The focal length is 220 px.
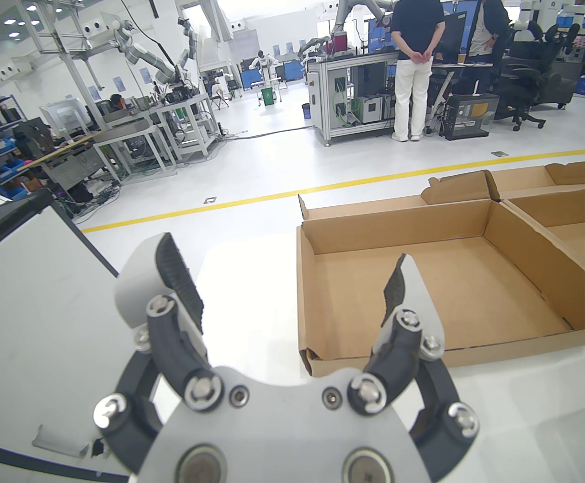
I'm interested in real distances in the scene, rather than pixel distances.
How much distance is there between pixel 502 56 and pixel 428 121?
3.224ft

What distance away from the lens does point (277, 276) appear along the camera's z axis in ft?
1.28

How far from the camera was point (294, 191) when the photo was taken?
2.16 m

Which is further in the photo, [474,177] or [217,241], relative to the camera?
[217,241]

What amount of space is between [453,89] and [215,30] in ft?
18.34

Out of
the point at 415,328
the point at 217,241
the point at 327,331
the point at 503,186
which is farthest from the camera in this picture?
the point at 217,241

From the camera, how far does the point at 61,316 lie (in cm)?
37.1

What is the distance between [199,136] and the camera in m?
3.17

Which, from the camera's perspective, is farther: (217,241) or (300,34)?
(300,34)

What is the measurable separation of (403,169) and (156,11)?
5761mm

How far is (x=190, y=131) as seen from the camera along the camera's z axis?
3.37 m

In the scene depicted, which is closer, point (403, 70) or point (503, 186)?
point (503, 186)

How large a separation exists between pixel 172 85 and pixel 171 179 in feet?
4.57

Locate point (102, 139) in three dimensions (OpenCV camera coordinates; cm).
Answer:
(-260.7, -150.0, 294.6)

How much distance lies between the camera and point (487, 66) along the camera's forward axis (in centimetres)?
209.6

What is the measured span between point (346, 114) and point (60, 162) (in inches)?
154.67

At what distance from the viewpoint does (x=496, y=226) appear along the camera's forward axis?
32.8cm

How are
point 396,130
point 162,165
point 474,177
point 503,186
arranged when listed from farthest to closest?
point 162,165 > point 396,130 > point 503,186 > point 474,177

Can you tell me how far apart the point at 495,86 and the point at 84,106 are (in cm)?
571.5

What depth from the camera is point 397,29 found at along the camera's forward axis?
1835mm

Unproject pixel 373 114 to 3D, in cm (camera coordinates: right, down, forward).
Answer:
(109.1, -160.8, 263.9)

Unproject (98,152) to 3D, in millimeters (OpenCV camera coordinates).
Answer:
(-2736, -1342, 3039)

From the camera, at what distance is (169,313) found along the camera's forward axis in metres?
0.08
